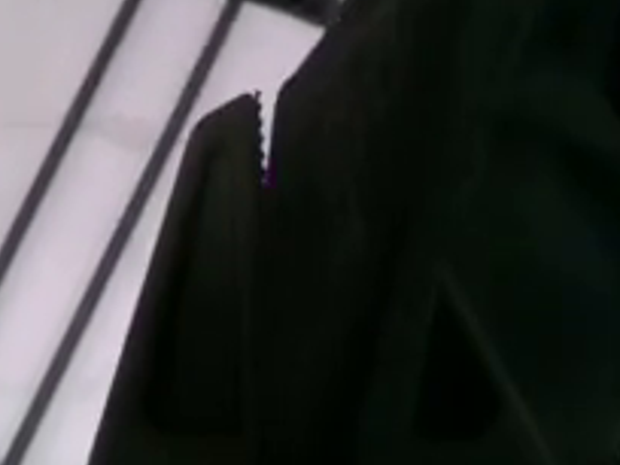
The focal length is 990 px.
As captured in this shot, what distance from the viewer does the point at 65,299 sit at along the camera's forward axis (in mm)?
1221

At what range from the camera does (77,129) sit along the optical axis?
1.270m

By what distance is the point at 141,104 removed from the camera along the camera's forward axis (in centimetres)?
125.4

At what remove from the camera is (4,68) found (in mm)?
1326
